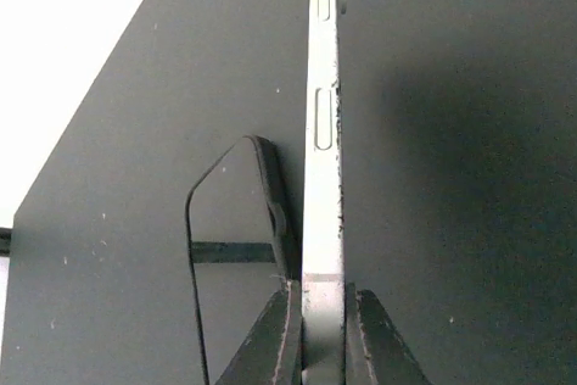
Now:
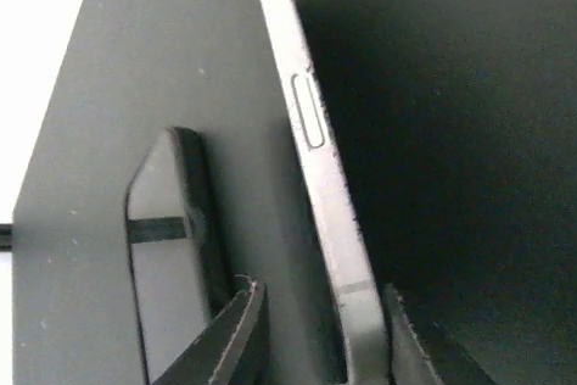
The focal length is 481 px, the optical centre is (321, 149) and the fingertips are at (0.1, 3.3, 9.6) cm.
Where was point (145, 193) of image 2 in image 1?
[214, 193]
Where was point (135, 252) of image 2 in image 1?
[195, 255]
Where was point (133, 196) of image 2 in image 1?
[197, 197]
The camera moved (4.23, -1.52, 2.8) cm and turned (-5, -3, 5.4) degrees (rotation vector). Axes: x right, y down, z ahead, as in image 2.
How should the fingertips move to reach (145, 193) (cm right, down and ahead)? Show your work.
Match in image 1: (214, 193)
Lens distortion: small
Without the rotation = (214, 193) rotated by (5, 3, -5.4) degrees = (243, 159)
Shift in x = 243 - 145 = 98 px
Pixels from centre = 243 - 321 = -78 px
Depth = (focal length * move right - pixels from centre * move ahead) / shift = (481 * 4.23 - (-78) * 2.8) / 98 = (2034.63 - (-218.4)) / 98 = 2253.03 / 98 = 23.0 cm
Right of the camera = (x - centre x) * depth / focal length = (145 - 321) * 23.0 / 481 = -8.4 cm
Down from the camera = (y - centre y) * depth / focal length = (193 - 149) * 23.0 / 481 = 2.1 cm
From the fingertips = (right, down, depth) - fingertips = (-8.4, 2.1, 23.0) - (0.1, 3.3, 9.6) = (-8.5, -1.2, 13.4) cm
If I closed now, would that point be between the fingertips? no
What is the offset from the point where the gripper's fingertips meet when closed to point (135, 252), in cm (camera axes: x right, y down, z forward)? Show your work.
Match in image 1: (195, 255)
Lens distortion: small
Without the rotation = (195, 255) rotated by (5, 3, -5.4) degrees = (232, 221)
Shift in x = 232 - 135 = 97 px
Pixels from centre = 232 - 321 = -89 px
Depth = (focal length * move right - pixels from centre * move ahead) / shift = (481 * 4.23 - (-89) * 2.8) / 97 = (2034.63 - (-249.2)) / 97 = 2283.83 / 97 = 23.5 cm
Right of the camera = (x - centre x) * depth / focal length = (135 - 321) * 23.5 / 481 = -9.1 cm
Down from the camera = (y - centre y) * depth / focal length = (252 - 149) * 23.5 / 481 = 5.0 cm
From the fingertips = (right, down, depth) - fingertips = (-9.1, 5.0, 23.5) - (0.1, 3.3, 9.6) = (-9.2, 1.7, 13.9) cm
If I closed now, would that point be between the fingertips? no
